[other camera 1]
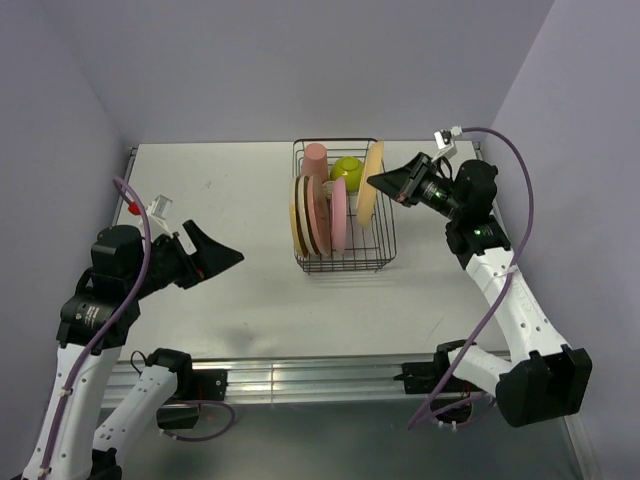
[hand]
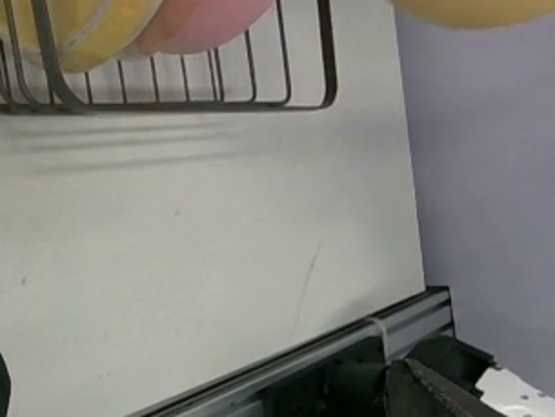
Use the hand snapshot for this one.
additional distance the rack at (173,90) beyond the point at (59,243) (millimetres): 94
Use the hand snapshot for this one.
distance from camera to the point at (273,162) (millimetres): 654
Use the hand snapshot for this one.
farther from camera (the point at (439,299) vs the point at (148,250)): point at (439,299)
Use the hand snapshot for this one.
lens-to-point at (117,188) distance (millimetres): 506
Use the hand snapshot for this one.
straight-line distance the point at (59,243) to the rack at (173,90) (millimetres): 160
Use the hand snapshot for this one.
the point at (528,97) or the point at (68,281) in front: point at (68,281)
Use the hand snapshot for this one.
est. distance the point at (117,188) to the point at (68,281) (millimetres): 79
